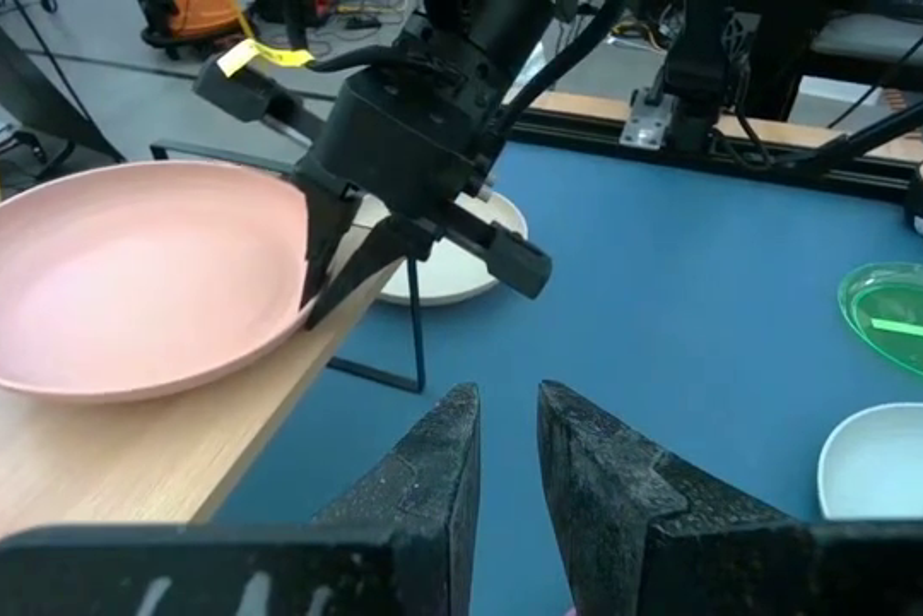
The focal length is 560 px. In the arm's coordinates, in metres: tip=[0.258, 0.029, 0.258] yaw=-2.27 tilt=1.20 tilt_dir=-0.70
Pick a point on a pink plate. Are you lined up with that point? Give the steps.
Pink plate: at (101, 281)
Where the gripper would land if it went straight down: below the picture
Gap right in the picture ≈ -0.212 m
Gap up in the picture ≈ 0.170 m
Picture right, in the arm's axes = (cos(yaw), sin(yaw)) = (cos(-2.27), sin(-2.27)) = (-0.644, -0.765)
Picture up, in the arm's axes = (-sin(yaw), cos(yaw)) = (0.765, -0.644)
Move = gap right * picture right + gap up * picture up = -0.212 * (-0.644, -0.765) + 0.170 * (0.765, -0.644) = (0.267, 0.053) m
New position = tip + move = (0.258, 0.029) + (0.267, 0.053) = (0.525, 0.082) m
Distance to move = sqrt(0.267^2 + 0.053^2) = 0.272 m
Lined up (within 0.02 m)? 0.272 >= 0.02, so no
